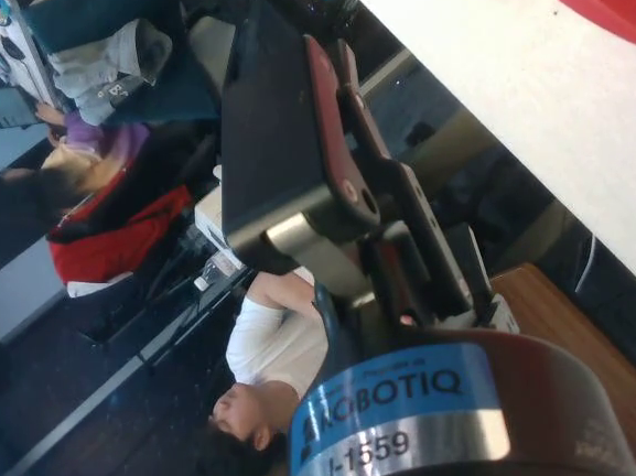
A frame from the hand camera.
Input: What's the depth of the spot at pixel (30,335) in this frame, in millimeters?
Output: Around 4639 mm.
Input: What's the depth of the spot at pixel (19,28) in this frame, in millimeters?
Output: Around 2143 mm.
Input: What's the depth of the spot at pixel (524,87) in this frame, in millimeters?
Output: Around 578 mm.
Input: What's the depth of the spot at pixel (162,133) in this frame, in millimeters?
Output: Around 2621 mm.
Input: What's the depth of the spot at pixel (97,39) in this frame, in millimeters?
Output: Around 1870 mm.
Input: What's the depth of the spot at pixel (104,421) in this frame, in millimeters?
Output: Around 4388 mm.
